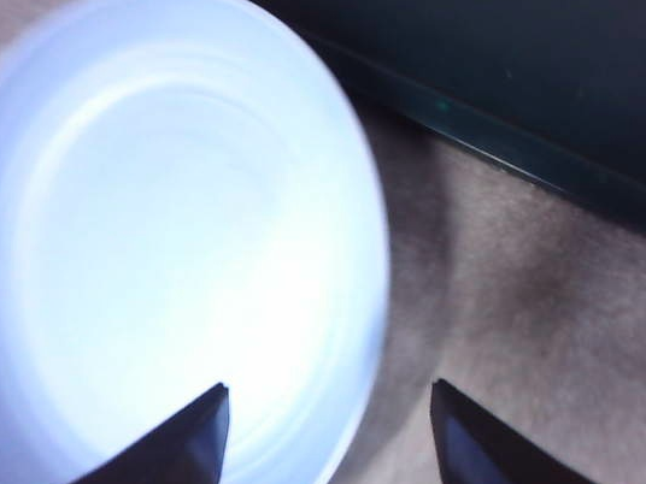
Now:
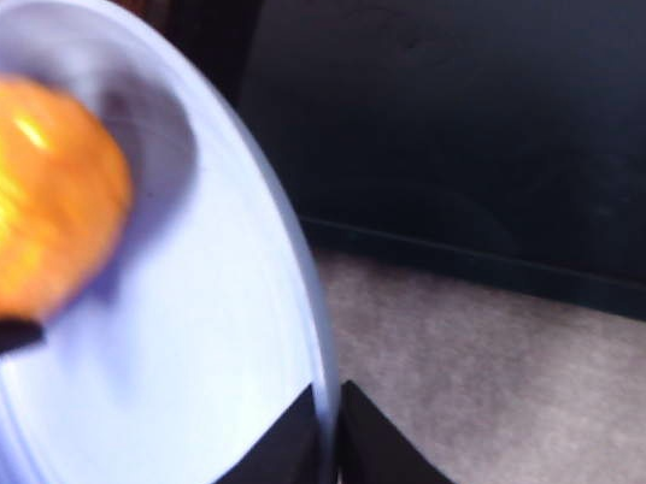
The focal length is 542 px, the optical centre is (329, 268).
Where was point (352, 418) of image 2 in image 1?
on the gripper
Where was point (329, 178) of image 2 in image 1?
[429, 23]
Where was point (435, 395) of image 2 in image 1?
[488, 329]
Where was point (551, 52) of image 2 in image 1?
out of view
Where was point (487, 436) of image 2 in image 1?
[540, 391]
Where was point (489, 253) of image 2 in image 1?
[623, 176]
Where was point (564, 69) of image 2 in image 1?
out of view
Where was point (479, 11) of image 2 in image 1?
out of view
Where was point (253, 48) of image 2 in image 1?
out of view
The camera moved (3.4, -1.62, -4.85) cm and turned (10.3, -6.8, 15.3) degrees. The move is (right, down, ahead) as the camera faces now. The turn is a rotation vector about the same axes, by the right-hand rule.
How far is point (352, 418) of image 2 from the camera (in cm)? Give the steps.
Same point in image 1: it moves with the camera, so can't triangulate
Estimated depth: about 10.0 cm
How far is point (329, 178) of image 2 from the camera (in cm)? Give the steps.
Same point in image 1: (429, 23)
Lens distortion: small
Without the rotation = (429, 23) rotated by (-10.3, 6.8, -15.3) degrees = (434, 103)
Disparity in x = 434 - 329 = 105 px
Pixels from centre = 434 - 329 = 105 px
Depth = (focal length * move right - pixels from centre * move ahead) / disparity = (542 * 3.4 - 105 * (-4.85)) / 105 = (1842.8 - (-509.25)) / 105 = 2352.05 / 105 = 22.4 cm
